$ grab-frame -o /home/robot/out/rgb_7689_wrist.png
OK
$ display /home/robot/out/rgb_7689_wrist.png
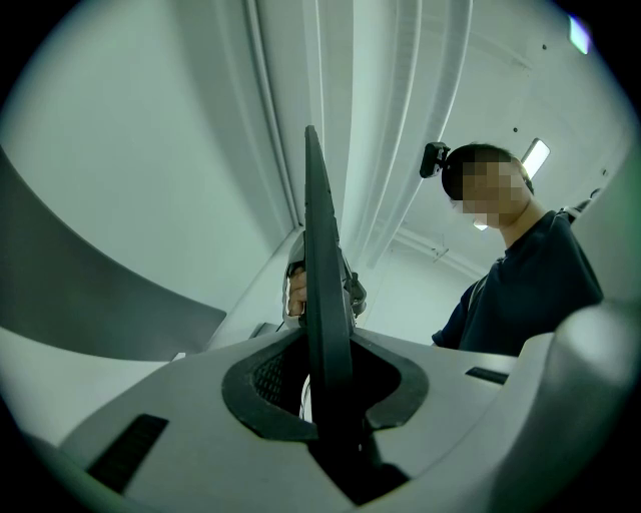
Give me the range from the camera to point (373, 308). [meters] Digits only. 1.98
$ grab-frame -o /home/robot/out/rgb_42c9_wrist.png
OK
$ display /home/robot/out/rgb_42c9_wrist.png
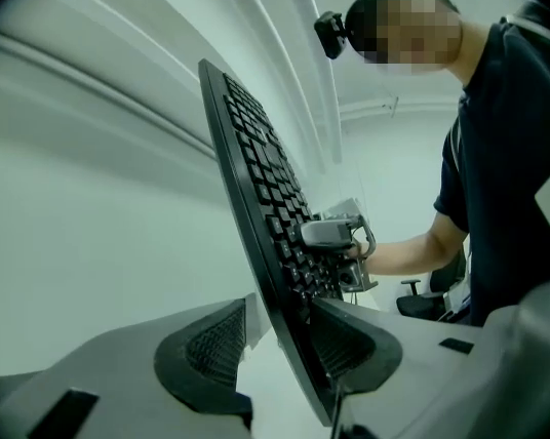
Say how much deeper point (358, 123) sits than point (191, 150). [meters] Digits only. 1.46
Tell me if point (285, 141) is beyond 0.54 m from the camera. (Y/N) Y
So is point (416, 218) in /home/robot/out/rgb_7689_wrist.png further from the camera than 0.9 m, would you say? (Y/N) Y
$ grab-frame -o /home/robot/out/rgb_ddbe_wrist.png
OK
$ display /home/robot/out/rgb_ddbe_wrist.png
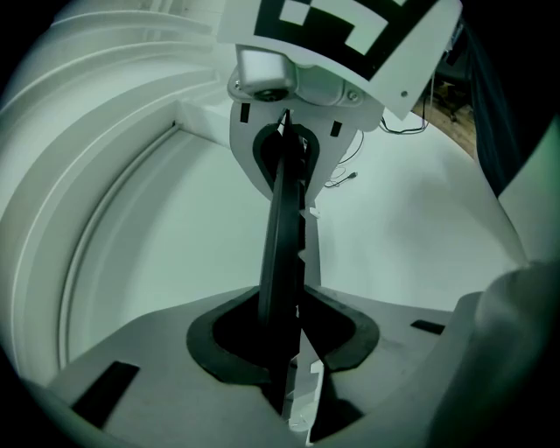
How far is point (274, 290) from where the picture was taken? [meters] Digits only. 0.07
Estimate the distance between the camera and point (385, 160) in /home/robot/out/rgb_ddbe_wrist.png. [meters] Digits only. 0.38
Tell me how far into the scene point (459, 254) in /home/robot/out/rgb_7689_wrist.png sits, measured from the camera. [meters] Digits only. 2.27
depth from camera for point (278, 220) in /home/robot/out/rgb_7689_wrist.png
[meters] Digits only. 1.01
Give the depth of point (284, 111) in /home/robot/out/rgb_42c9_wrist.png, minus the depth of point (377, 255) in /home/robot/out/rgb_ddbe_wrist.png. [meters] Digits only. 0.95
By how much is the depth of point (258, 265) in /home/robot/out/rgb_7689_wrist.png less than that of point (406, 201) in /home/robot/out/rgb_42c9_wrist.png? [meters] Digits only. 0.69
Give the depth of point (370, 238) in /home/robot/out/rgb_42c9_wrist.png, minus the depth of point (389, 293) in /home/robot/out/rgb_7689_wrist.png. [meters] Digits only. -1.92
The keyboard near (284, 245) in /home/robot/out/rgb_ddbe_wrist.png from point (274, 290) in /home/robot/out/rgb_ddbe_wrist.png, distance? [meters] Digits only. 0.03
